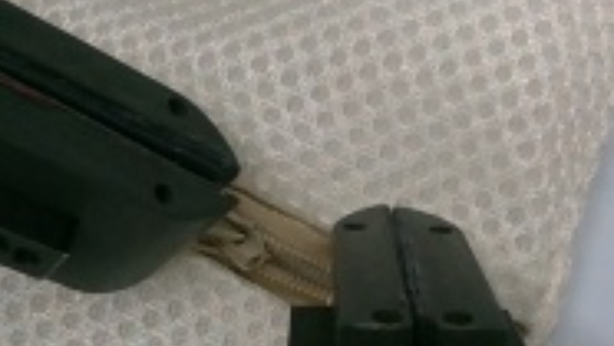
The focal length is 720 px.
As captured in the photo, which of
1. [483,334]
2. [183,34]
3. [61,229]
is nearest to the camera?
[483,334]

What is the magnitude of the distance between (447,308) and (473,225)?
0.04m

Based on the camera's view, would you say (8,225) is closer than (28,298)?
Yes

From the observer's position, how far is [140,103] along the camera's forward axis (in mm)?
102

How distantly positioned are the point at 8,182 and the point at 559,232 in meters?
0.08

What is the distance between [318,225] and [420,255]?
0.106ft

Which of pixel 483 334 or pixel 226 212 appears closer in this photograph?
pixel 483 334

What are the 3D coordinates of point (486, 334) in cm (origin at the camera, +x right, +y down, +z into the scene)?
(1.8, 1.6, 6.9)

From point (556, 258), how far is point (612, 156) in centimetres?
2.4

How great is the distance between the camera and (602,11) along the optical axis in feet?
0.40

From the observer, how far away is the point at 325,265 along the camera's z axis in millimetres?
104

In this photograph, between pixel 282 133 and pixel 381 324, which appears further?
pixel 282 133

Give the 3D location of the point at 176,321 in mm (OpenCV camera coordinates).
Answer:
(-21, 24, 112)

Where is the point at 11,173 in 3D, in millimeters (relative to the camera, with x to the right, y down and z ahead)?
(-35, 0, 87)

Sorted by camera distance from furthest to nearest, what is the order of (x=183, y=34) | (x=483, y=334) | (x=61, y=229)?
(x=183, y=34)
(x=61, y=229)
(x=483, y=334)

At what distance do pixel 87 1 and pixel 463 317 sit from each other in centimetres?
9.2

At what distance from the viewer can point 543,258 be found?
110 millimetres

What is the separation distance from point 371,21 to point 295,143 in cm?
2.5

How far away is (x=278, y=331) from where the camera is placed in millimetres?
103

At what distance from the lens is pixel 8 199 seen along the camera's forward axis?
0.09 m

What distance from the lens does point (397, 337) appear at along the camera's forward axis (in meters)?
0.07

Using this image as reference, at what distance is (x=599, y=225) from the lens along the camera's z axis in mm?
118

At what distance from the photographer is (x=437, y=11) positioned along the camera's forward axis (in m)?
0.12
